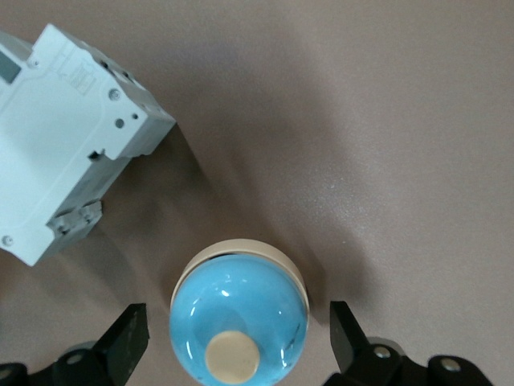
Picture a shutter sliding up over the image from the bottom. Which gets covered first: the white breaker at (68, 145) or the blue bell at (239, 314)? the blue bell
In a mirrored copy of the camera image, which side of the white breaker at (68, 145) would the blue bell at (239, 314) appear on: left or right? left
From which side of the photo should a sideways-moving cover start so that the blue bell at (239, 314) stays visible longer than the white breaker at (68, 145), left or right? left
